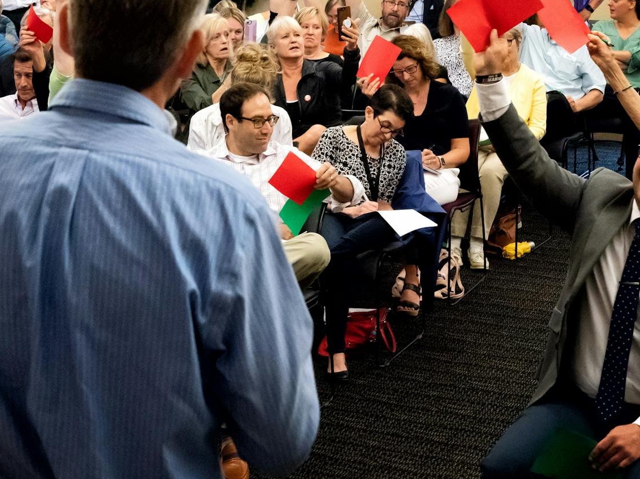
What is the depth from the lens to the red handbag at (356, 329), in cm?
383.6
